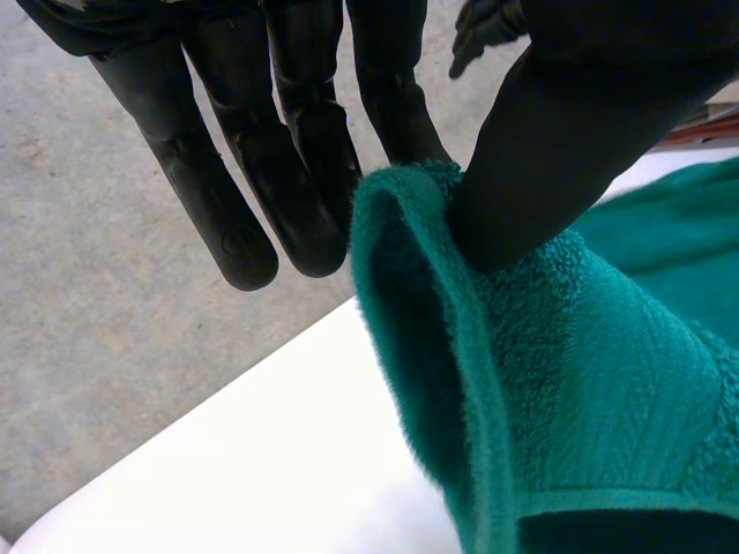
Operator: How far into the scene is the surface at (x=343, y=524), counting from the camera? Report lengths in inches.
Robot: 12.8 in.
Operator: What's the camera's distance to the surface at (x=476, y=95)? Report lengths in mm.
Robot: 823 mm.
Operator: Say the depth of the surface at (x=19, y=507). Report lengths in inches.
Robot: 24.2 in.
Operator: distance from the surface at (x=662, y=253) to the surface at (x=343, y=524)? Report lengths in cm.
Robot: 36.3 cm.
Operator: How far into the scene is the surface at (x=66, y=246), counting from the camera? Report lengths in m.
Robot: 0.600 m.
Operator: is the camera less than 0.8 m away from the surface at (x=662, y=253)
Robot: Yes.
